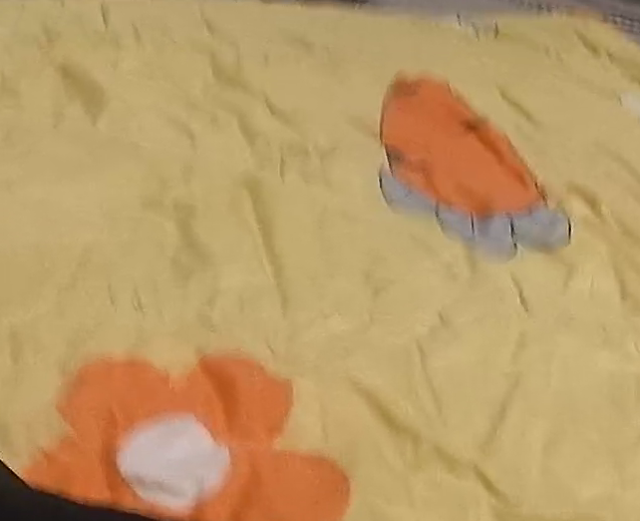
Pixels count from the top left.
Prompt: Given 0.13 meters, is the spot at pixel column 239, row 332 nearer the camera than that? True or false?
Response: False.

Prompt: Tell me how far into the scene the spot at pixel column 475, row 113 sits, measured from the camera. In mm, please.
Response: Approximately 475 millimeters.

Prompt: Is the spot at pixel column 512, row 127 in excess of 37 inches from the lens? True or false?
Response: False.

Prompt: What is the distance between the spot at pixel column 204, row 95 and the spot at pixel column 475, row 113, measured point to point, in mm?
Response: Approximately 171 millimeters.

